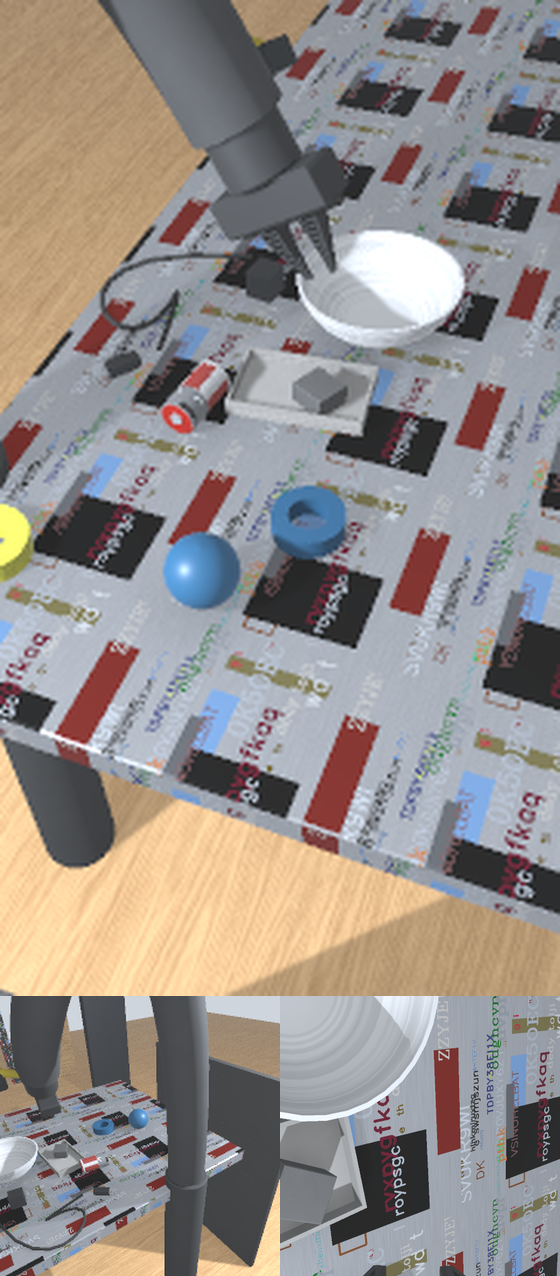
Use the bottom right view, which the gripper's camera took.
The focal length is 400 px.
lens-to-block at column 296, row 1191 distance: 9.1 in
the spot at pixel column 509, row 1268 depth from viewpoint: 16.4 in
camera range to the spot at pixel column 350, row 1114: 8.5 in
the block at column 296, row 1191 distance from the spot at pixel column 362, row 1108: 2.5 in
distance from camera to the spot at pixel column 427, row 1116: 12.3 in
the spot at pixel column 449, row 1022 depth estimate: 12.2 in
